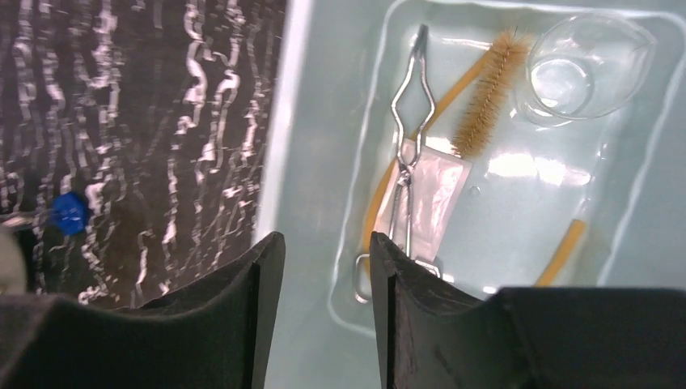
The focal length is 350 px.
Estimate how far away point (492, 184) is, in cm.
27.5
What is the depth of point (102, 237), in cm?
44.0
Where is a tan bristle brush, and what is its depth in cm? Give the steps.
Location: (508, 52)
Endpoints: (461, 157), (515, 37)
Size in the image = sqrt((515 - 461)^2 + (157 - 37)^2) = 132 px
Physical size: about 9.3 cm
Depth = focal length * physical size / size in the image = 350 * 9.3 / 132 = 24.7 cm
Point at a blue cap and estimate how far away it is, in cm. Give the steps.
Location: (69, 210)
Endpoints: (56, 198), (83, 230)
Size in the image = sqrt((83 - 56)^2 + (230 - 198)^2) = 42 px
Physical size: about 5.6 cm
Depth = focal length * physical size / size in the image = 350 * 5.6 / 42 = 46.7 cm
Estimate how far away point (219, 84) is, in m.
0.353
